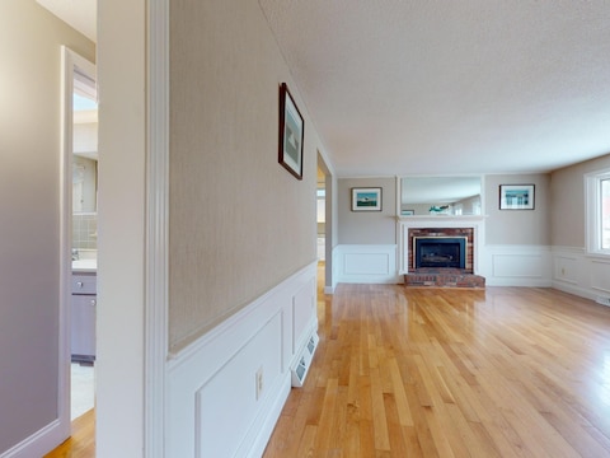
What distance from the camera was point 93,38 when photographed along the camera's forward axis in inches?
68.7

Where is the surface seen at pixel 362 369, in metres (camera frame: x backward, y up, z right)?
(-2.29, -1.07, 0.45)

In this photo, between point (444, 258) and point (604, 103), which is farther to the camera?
point (444, 258)

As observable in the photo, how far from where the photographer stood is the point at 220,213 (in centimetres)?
107

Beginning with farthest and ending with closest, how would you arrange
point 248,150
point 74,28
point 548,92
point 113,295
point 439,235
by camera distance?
1. point 439,235
2. point 548,92
3. point 74,28
4. point 248,150
5. point 113,295

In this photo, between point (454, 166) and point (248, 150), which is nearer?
point (248, 150)

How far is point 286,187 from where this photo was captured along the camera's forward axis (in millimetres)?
1953

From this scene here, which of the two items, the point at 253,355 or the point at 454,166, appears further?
the point at 454,166

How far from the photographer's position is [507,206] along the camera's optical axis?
18.3 ft

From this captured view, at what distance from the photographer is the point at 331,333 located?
3108 millimetres

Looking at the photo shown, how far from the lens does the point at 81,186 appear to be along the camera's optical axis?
9.69ft

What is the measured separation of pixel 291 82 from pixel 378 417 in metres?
2.20

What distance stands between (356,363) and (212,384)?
1668mm

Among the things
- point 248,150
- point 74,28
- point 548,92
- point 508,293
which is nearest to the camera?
point 248,150

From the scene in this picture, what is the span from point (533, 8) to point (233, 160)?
161cm

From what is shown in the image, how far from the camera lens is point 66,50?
5.27 ft

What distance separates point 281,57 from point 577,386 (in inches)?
115

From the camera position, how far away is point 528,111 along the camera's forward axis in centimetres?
265

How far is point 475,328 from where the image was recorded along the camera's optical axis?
10.4 ft

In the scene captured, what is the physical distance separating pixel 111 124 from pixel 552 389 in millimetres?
2763

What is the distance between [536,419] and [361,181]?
16.0ft

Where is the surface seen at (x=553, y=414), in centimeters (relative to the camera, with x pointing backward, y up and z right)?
(-170, -108, 145)

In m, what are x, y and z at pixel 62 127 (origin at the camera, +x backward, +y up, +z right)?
(-1.59, 0.51, -1.21)
